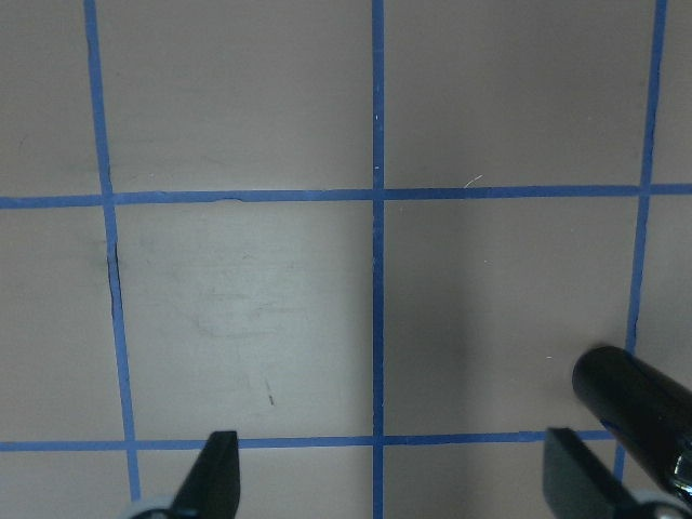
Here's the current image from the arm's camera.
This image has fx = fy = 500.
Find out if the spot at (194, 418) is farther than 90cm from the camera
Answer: No
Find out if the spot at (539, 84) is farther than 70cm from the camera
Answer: No
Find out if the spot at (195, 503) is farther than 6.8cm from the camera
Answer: Yes
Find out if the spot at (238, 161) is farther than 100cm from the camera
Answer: No
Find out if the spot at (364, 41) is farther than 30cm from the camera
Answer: Yes
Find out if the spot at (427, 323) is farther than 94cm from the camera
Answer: No
